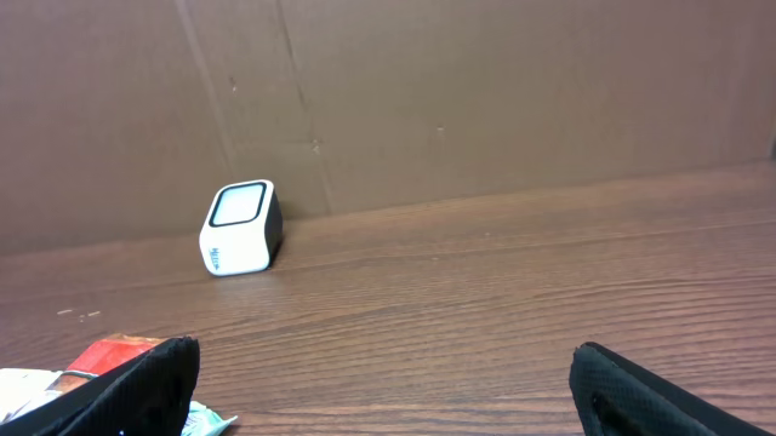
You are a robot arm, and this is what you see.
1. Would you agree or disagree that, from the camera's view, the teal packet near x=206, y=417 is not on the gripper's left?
disagree
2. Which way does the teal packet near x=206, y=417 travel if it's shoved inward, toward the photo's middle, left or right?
right
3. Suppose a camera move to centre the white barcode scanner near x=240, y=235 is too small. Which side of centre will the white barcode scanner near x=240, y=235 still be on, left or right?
left
